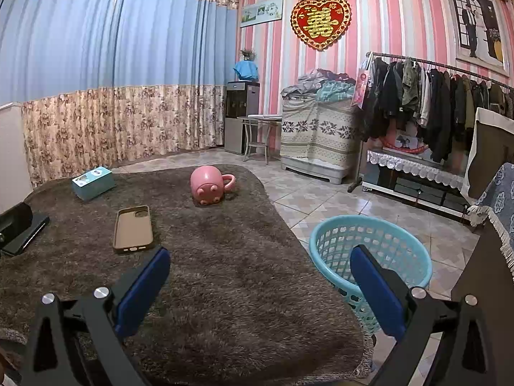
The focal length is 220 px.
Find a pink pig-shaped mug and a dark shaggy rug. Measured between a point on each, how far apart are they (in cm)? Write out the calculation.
Pink pig-shaped mug: pixel (207, 180), depth ≈ 47.1 cm
Dark shaggy rug: pixel (245, 311), depth ≈ 23.4 cm
Gap across the image ≈ 18.5 cm
Depth gap = 47.1 - 23.4 = 23.7 cm
Distance = √(gap across the image² + depth gap²) = √(18.5² + 23.7²) = 30.1 cm
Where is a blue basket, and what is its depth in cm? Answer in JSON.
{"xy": [394, 248], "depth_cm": 41.6}
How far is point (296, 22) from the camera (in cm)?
230.5
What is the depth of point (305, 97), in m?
2.053
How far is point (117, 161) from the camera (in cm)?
225.4
